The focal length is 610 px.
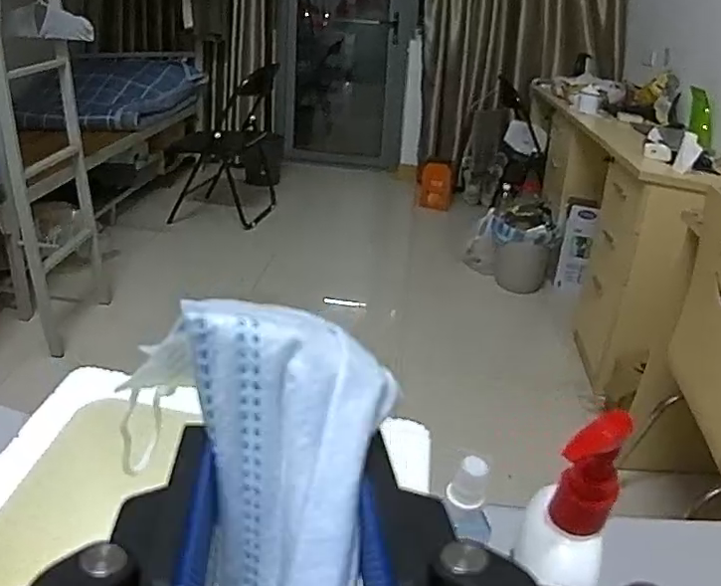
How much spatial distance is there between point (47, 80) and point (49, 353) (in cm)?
177.0

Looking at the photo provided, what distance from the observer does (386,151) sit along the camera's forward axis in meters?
3.831

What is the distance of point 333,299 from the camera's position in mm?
2314

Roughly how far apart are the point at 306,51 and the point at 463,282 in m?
1.994

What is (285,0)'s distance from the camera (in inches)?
136.66

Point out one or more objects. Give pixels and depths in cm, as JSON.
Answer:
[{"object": "foam box", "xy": [50, 486], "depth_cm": 22.7}, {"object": "blue face mask", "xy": [279, 504], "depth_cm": 10.3}]

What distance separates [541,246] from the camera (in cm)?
238.0

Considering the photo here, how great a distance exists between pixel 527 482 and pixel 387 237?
1.605m

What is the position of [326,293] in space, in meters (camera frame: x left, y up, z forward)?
(0.129, 0.000, 2.346)

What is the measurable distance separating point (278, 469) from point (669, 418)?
58.47 inches

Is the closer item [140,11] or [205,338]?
[205,338]

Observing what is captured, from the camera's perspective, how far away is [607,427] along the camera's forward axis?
21.6 centimetres

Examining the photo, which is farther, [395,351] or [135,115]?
[135,115]

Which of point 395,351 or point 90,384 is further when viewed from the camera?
point 395,351

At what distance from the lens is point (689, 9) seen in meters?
2.253

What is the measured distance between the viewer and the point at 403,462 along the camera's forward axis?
0.246 metres

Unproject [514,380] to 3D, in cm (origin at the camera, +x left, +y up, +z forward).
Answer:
(-50.6, -28.3, 193.9)

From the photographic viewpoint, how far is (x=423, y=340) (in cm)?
211.1
